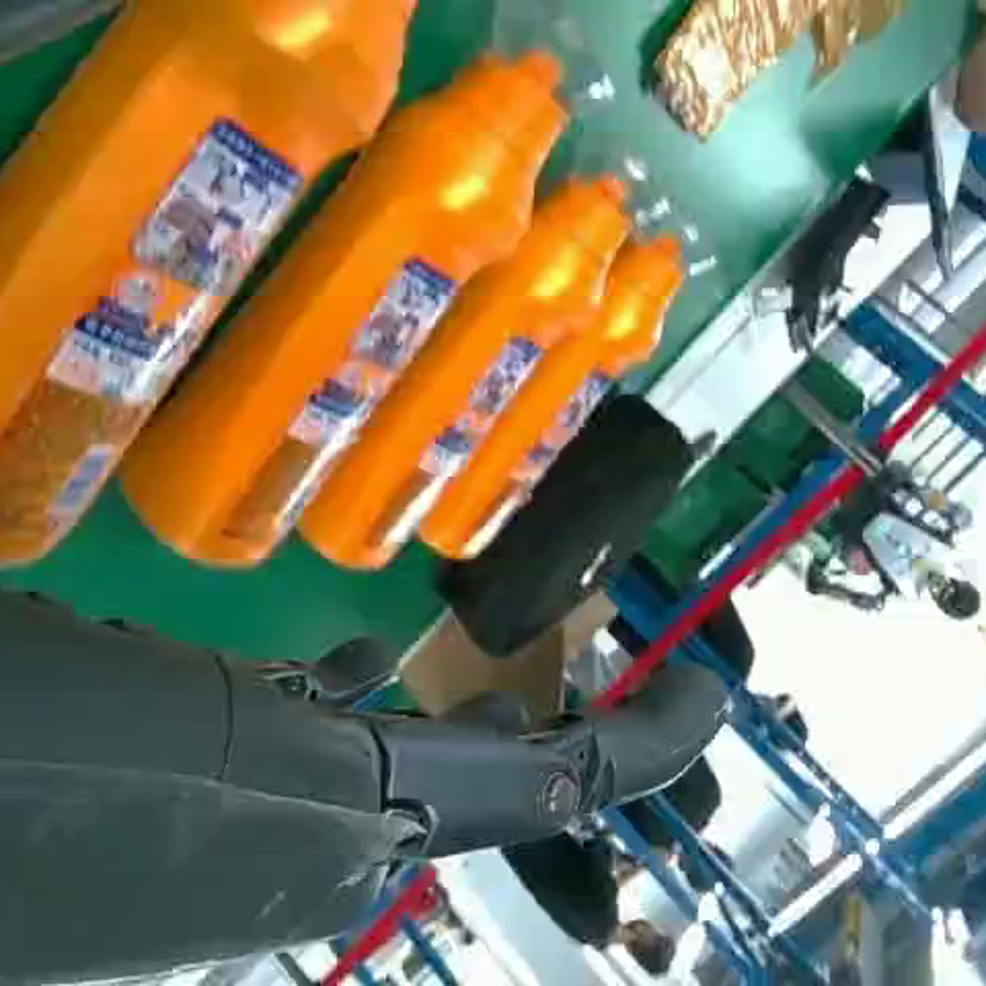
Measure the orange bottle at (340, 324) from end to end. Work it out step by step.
Actual size ≈ 27.8 cm
Endpoints: (169, 543), (551, 57)
Size in the image = √((551 − 169)² + (543 − 57)²) = 618 px
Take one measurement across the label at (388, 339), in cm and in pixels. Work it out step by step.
Actual size ≈ 9.9 cm
Endpoints: (313, 445), (436, 272)
Size in the image = √((436 − 313)² + (445 − 272)²) = 212 px
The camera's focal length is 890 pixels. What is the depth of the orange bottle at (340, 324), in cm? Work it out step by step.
Distance from the camera = focal length × actual size ÷ size in the image = 890 × 27.8 ÷ 618 = 40.0 cm
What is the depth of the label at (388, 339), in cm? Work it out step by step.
Distance from the camera = focal length × actual size ÷ size in the image = 890 × 9.9 ÷ 212 = 41.6 cm
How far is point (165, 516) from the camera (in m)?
0.414
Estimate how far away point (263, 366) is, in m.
0.390
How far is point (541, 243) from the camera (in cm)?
48.5
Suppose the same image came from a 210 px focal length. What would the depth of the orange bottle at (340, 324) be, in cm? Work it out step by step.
Distance from the camera = focal length × actual size ÷ size in the image = 210 × 27.8 ÷ 618 = 9.4 cm
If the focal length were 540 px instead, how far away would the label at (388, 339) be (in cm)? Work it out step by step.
Distance from the camera = focal length × actual size ÷ size in the image = 540 × 9.9 ÷ 212 = 25.2 cm
